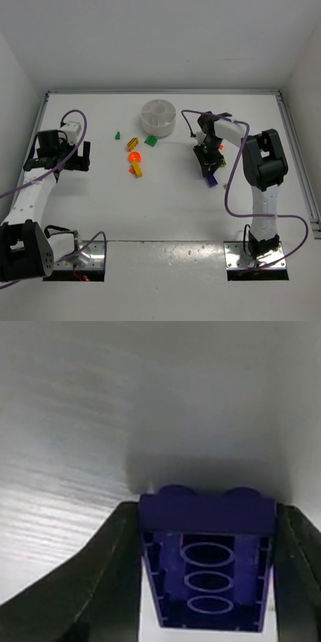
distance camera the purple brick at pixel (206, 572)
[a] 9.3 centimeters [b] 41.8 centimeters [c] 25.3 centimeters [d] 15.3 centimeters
d
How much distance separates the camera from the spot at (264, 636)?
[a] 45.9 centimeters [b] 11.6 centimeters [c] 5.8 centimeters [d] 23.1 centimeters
d
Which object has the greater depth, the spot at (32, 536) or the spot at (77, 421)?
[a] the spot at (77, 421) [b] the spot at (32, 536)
b
